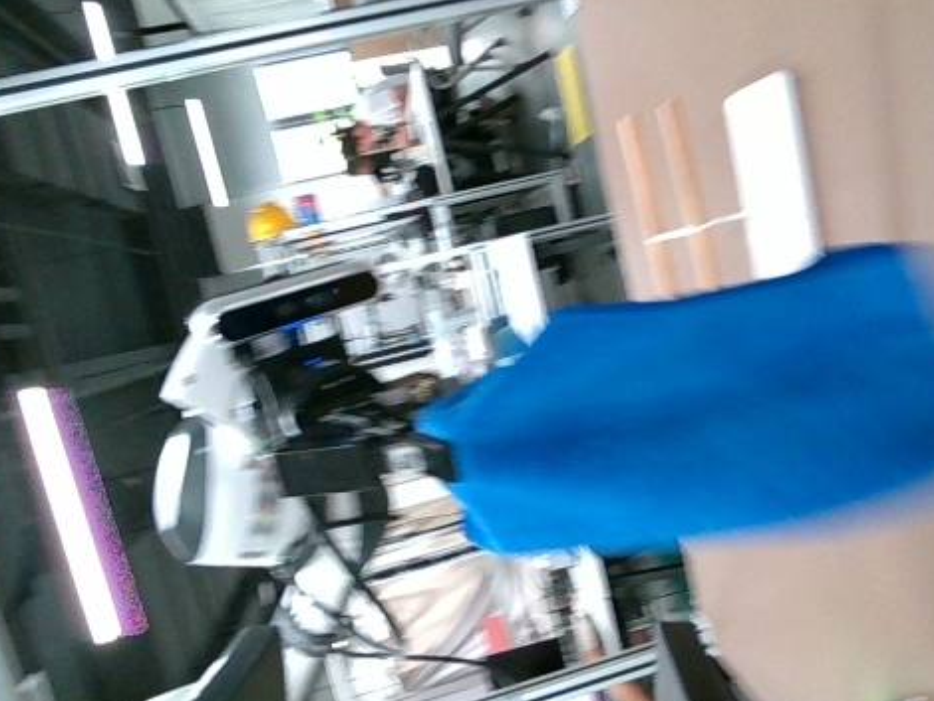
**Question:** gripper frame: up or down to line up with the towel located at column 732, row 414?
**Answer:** up

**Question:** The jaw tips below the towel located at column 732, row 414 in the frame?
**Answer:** yes

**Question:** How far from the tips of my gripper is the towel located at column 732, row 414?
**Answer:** 14.9 cm

